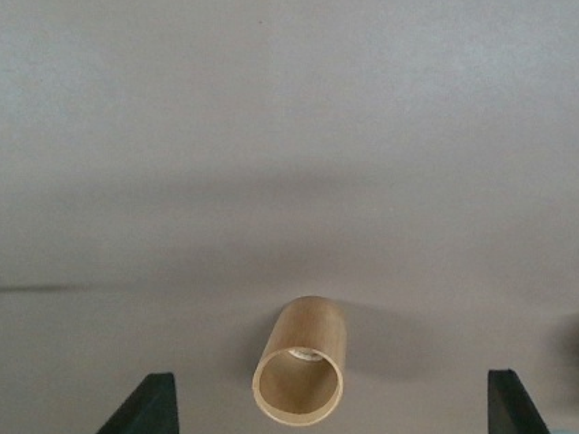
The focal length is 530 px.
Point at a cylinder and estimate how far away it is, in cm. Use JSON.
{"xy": [301, 367], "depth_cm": 56.4}
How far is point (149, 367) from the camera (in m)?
0.61
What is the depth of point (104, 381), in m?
0.61
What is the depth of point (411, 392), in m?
0.61
